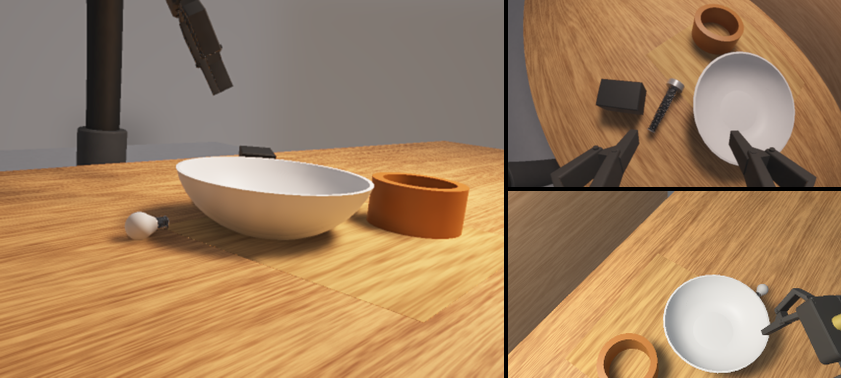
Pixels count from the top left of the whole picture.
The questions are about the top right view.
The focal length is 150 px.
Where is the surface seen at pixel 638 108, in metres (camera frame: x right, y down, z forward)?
(-0.051, 0.021, 0.212)

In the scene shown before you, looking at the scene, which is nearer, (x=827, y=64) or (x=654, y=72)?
(x=654, y=72)

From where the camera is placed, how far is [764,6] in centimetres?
51.0

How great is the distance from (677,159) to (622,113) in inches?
4.76

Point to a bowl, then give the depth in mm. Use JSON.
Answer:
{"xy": [742, 103], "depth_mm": 259}

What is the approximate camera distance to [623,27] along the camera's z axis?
0.304 meters

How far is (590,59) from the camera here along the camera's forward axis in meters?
0.281

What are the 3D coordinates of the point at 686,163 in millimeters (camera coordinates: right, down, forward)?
(20, 117, 233)

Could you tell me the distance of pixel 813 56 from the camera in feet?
1.455

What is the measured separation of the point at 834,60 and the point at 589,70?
0.813 meters

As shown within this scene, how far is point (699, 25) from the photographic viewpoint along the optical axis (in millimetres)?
251

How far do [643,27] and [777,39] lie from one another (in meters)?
0.328

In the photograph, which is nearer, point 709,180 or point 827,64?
point 709,180

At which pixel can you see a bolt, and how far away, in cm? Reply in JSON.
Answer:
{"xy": [666, 102], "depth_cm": 23.8}

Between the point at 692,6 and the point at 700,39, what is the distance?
0.410 ft

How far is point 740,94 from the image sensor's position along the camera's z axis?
10.39 inches

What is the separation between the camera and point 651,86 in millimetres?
268

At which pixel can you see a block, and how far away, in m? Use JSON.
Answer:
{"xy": [621, 96], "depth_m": 0.214}

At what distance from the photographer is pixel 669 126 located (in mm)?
250
